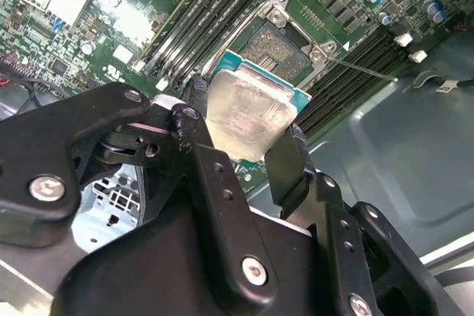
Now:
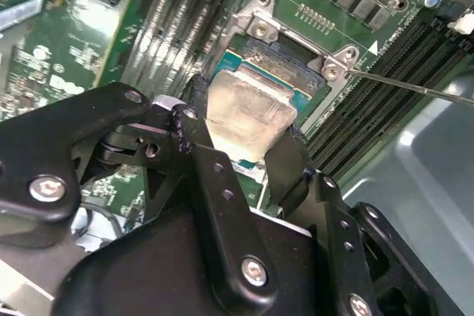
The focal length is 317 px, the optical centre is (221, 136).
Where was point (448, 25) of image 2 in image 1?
[394, 39]
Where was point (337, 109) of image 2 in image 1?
[314, 85]
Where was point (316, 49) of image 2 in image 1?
[309, 39]
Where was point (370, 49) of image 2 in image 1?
[344, 46]
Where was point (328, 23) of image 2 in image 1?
[320, 22]
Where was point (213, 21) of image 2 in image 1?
[245, 5]
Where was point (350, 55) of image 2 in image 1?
[330, 47]
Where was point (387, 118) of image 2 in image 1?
[347, 98]
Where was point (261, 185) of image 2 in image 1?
hidden
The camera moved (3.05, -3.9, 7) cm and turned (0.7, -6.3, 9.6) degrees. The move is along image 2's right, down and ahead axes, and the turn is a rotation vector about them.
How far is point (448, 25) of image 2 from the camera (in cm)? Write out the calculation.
Same point in image 1: (394, 39)
Lens distortion: small
With the camera's turn undone = (394, 39) rotated by (-0.7, 6.3, -9.6) degrees = (421, 5)
Shift in x = 421 - 448 = -27 px
Pixels from centre = 421 - 221 = 200 px
Depth = (focal length · move right - pixels from centre · move ahead) / shift = (317 · 3.05 - 200 · 7) / (-27) = (966.85 - 1400) / (-27) = -433.15 / (-27) = 16.0 cm
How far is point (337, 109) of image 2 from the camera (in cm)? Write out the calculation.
Same point in image 1: (314, 85)
Lens distortion: small
With the camera's turn undone = (314, 85) rotated by (-0.7, 6.3, -9.6) degrees = (343, 69)
Shift in y = 69 - 109 = -40 px
Pixels from centre = 69 - 136 = -67 px
Depth = (focal length · move down - pixels from centre · move ahead) / shift = (317 · (-3.9) - (-67) · 7) / (-40) = (-1236.3 - (-469)) / (-40) = -767.3 / (-40) = 19.2 cm
